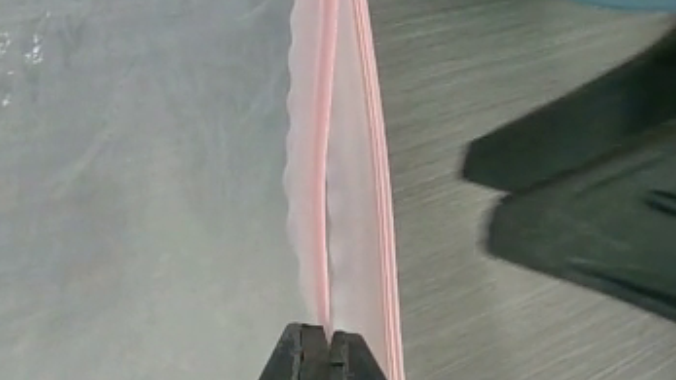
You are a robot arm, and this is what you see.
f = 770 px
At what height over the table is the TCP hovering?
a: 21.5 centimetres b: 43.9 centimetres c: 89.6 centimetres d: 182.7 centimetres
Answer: a
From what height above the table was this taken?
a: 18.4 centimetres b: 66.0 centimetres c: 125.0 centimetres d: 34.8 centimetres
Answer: d
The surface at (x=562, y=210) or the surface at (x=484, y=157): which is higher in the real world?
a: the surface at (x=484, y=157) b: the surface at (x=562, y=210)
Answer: b
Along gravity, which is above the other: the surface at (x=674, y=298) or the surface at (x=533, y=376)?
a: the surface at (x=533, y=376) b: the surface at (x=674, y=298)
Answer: b
